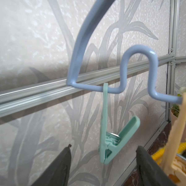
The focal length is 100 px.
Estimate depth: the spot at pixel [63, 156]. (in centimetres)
8.4 cm

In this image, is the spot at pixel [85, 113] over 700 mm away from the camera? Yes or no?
no

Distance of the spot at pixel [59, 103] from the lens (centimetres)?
24.5 cm

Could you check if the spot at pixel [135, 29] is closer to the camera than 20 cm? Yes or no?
no

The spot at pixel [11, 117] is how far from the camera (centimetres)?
19.7 cm

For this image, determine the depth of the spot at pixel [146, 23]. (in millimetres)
412 mm

